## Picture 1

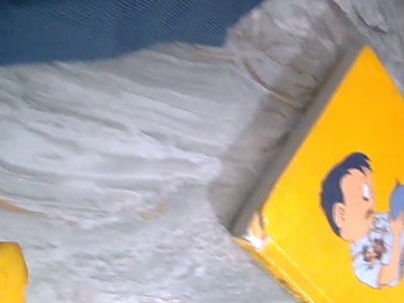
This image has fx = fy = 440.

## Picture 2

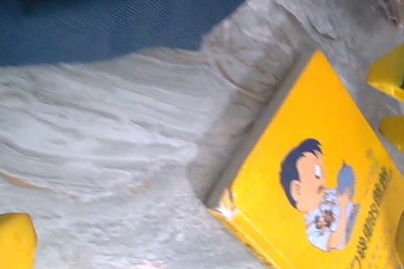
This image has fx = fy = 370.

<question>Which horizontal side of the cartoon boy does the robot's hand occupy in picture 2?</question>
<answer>Left.</answer>
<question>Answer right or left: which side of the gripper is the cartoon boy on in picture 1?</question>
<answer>Right.</answer>
